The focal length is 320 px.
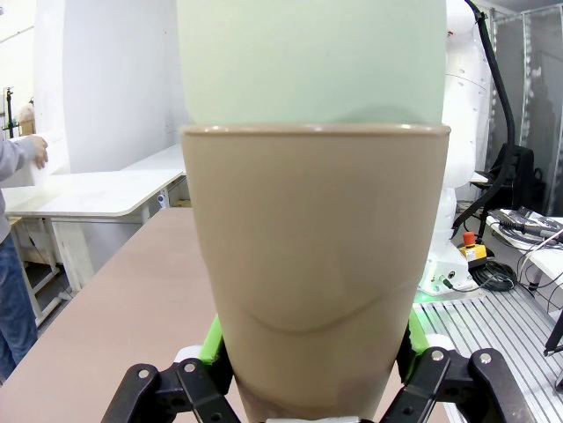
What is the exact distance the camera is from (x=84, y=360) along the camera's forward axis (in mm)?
368

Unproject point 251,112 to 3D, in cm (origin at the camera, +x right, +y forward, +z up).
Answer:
(-0.7, 7.0, 2.4)

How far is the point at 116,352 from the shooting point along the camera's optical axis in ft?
1.293

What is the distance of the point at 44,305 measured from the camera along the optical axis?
1858mm

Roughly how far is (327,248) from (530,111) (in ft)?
11.879

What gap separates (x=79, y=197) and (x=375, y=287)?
1351 millimetres

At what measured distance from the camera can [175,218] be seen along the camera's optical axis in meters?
0.891

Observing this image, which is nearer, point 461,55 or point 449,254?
point 461,55

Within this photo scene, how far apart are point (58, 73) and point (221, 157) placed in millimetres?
2083

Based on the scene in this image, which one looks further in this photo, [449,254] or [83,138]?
[83,138]

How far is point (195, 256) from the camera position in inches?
26.64

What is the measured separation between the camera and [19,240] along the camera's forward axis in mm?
2106

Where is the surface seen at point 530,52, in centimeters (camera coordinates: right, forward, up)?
(254.6, 222.6, 170.0)

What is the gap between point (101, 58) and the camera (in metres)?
1.812

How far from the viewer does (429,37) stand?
0.206ft

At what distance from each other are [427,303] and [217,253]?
76.5cm

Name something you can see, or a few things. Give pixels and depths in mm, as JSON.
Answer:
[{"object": "tan cup", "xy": [317, 265], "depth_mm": 74}, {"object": "mint cup", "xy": [308, 62], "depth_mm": 64}]

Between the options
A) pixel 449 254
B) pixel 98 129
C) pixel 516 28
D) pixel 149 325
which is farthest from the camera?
pixel 516 28
